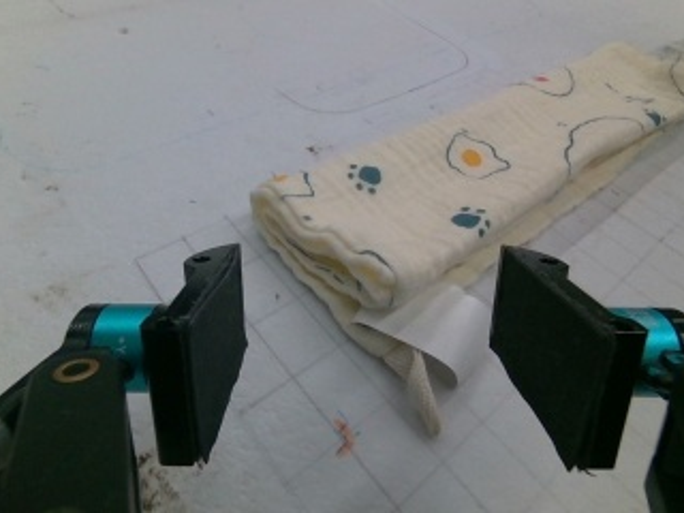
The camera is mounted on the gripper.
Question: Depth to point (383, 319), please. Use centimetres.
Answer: Depth: 15.3 cm.

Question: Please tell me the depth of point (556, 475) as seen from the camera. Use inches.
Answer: About 5.5 in from the camera.

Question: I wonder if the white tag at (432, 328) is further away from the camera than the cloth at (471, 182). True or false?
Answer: False.

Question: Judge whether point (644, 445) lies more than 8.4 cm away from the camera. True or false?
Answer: True.

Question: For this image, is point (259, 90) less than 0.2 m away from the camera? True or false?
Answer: False.

